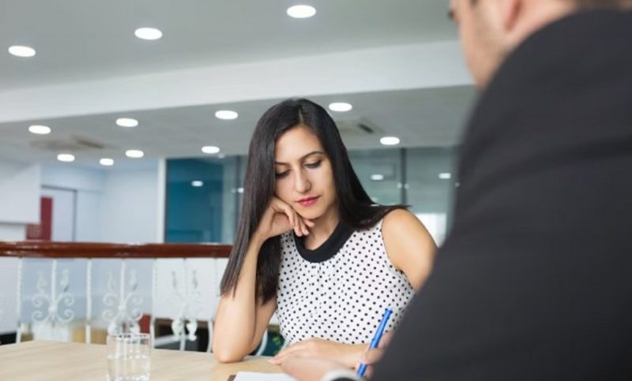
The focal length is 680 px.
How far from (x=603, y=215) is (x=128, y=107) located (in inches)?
225

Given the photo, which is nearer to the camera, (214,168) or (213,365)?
(213,365)

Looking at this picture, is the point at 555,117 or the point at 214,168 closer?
the point at 555,117

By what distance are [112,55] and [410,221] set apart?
399cm

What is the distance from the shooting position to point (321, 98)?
5.21 m

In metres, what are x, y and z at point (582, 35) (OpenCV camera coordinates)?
(0.14, -0.08, 0.35)

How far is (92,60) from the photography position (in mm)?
5195

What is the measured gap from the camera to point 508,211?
33 centimetres

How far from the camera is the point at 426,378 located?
34 cm

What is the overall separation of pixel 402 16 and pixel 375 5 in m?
0.29

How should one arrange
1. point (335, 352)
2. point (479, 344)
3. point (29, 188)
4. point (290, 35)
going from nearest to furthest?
point (479, 344) < point (335, 352) < point (290, 35) < point (29, 188)

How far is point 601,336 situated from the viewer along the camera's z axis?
0.32m

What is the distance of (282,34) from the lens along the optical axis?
4.57 metres

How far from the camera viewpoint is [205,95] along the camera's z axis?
17.9 feet

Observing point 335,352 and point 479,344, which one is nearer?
point 479,344

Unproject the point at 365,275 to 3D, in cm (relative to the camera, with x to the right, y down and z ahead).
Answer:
(12, 21, 167)

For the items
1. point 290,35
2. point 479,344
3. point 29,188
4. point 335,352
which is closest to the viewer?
point 479,344

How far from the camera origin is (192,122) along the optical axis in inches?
246

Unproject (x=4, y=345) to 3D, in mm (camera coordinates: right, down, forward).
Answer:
(-777, 388, 1684)

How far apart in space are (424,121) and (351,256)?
4.62m

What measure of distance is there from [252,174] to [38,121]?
520 centimetres

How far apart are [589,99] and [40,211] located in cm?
1164

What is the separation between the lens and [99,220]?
1208 centimetres
